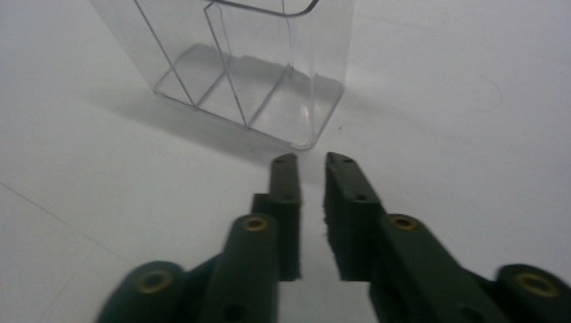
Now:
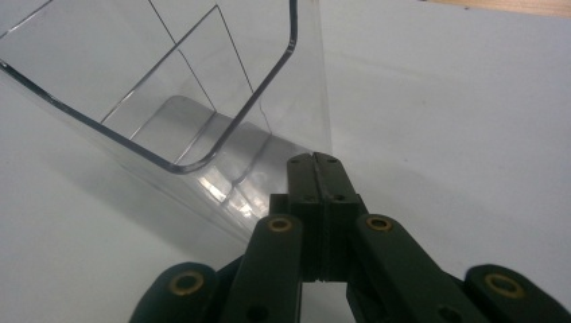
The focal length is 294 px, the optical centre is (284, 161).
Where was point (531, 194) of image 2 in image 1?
[393, 72]
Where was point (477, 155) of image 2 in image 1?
[364, 54]
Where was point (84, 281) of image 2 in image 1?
[78, 150]
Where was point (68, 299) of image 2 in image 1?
[66, 161]
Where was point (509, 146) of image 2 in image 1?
[384, 48]
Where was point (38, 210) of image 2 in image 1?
[30, 111]
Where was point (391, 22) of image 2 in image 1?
out of view
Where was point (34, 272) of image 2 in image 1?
[34, 149]
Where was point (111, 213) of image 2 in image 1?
[96, 107]
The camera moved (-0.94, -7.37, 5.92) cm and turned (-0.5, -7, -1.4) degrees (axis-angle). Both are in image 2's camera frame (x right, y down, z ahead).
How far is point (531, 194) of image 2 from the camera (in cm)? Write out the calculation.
Same point in image 1: (393, 72)
Lens distortion: small
Corrected for the turn = (393, 72) rotated by (0.5, 7, 1.4) degrees = (439, 67)
Parallax in y = 67 - 194 = -127 px
Pixels from centre = 67 - 161 = -94 px
Depth = (focal length * move down - pixels from centre * move ahead) / parallax = (294 * (-7.37) - (-94) * 5.92) / (-127) = (-2166.78 - (-556.48)) / (-127) = -1610.3 / (-127) = 12.7 cm
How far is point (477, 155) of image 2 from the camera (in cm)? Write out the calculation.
Same point in image 1: (364, 54)
Lens distortion: small
Corrected for the turn = (364, 54) rotated by (0.5, 7, 1.4) degrees = (407, 49)
Parallax in y = 49 - 155 = -106 px
Pixels from centre = 49 - 161 = -112 px
Depth = (focal length * move down - pixels from centre * move ahead) / parallax = (294 * (-7.37) - (-112) * 5.92) / (-106) = (-2166.78 - (-663.04)) / (-106) = -1503.74 / (-106) = 14.2 cm
